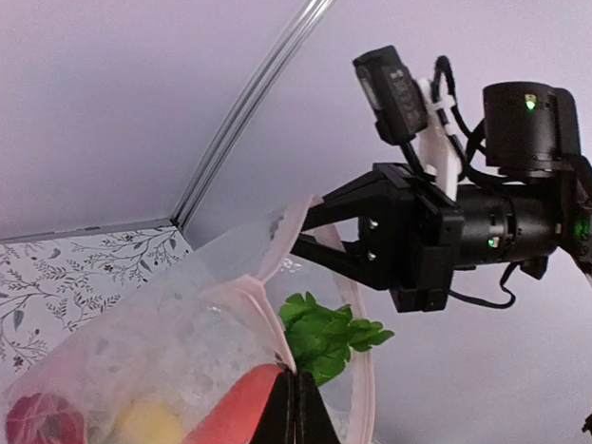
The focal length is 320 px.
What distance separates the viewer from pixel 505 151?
18.1 cm

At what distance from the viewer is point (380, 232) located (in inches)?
7.17

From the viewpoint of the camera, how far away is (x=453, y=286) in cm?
48.6

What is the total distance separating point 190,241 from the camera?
27.69 inches

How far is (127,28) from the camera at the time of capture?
12.66 inches

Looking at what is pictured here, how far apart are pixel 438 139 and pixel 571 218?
0.384 feet

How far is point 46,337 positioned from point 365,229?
1.295 feet

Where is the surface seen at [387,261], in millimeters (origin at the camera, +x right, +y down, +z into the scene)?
(54, 24, 185)

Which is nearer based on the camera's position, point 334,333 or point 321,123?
point 334,333

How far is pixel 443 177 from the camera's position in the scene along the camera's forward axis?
170 mm

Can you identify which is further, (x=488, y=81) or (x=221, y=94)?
(x=221, y=94)

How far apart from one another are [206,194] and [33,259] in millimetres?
380

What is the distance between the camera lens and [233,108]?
59.4 cm

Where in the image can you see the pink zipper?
(262, 315)

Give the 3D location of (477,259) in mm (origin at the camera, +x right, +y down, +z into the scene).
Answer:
(114, 23, 182)

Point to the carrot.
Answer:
(235,409)

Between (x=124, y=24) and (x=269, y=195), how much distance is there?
1.277 ft

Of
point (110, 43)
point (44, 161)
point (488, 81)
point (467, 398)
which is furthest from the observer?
point (467, 398)

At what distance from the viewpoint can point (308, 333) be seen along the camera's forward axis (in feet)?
0.733
